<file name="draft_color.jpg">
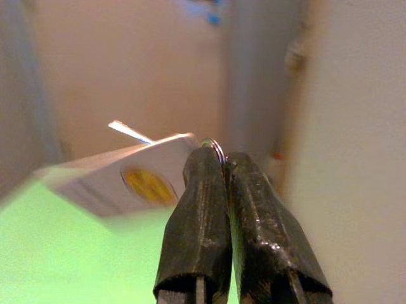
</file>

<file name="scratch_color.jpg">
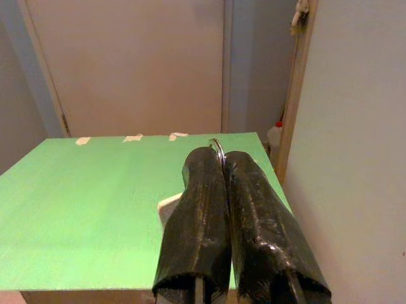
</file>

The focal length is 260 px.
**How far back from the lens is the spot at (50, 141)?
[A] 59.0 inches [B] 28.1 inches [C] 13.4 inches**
B

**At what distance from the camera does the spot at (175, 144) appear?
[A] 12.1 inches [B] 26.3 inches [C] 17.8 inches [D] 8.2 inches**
B

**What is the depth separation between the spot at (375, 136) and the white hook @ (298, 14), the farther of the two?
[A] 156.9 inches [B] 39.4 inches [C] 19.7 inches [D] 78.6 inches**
C

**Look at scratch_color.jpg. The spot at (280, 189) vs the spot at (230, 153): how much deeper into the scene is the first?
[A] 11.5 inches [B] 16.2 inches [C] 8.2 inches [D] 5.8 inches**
B

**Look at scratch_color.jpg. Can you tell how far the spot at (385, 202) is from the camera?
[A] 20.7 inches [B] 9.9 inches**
B

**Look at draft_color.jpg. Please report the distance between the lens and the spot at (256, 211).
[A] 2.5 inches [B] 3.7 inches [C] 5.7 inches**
A

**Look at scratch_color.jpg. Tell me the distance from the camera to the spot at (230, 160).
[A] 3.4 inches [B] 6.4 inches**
A

